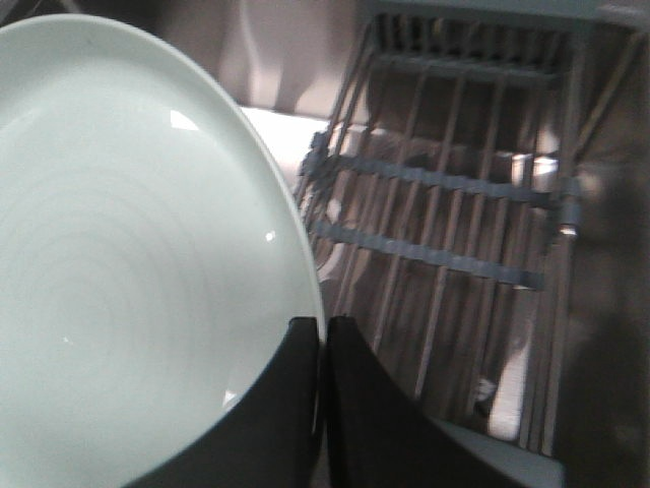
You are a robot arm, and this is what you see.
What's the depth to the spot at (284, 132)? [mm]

633 mm

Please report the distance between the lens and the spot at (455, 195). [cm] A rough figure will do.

40 cm

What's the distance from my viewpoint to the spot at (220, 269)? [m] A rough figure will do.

0.15 m

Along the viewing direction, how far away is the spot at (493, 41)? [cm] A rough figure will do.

44 cm

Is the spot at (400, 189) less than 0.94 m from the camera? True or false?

True

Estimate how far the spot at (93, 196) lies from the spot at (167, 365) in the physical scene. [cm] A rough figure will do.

6 cm

